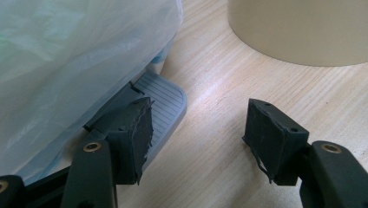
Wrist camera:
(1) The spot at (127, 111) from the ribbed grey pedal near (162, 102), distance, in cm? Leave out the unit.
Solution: 3.7
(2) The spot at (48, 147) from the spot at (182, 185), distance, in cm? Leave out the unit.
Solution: 6.6
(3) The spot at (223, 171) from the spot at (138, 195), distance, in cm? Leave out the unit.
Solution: 4.8
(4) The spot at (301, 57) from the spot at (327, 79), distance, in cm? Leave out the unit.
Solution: 2.1
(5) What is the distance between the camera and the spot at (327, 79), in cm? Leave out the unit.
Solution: 12.2
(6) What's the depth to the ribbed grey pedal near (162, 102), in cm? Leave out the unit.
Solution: 11.8
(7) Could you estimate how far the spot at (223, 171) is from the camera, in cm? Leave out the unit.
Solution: 10.2
